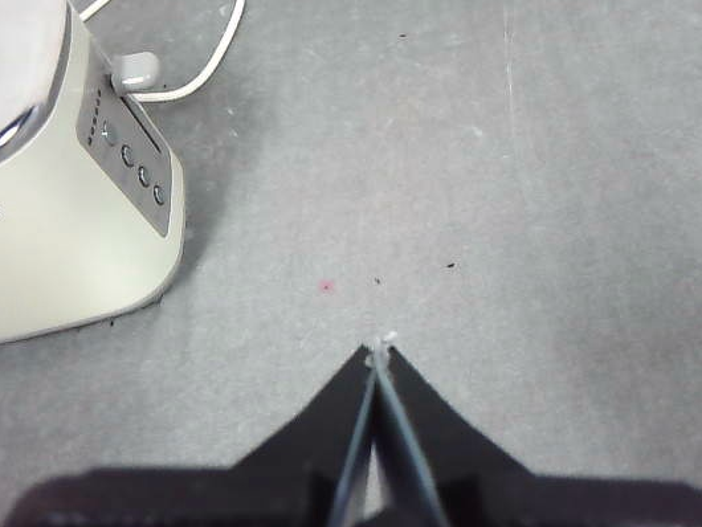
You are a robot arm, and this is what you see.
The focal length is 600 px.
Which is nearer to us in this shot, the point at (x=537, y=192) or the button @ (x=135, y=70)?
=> The button @ (x=135, y=70)
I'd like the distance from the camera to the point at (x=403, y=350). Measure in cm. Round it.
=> Approximately 39 cm
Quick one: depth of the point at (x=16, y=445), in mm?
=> Approximately 414 mm
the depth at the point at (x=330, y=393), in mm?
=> Approximately 104 mm
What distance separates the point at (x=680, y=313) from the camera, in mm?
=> Approximately 369 mm
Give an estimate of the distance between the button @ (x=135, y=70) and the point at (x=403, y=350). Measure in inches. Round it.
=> Approximately 9 in
